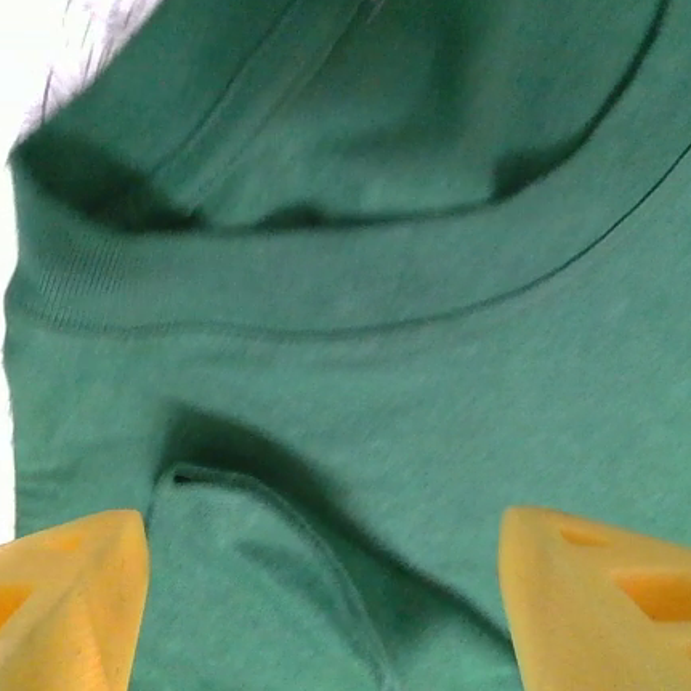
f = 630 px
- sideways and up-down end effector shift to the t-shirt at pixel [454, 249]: 3.1cm to the right, then 2.1cm up.
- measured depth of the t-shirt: 14.4cm.
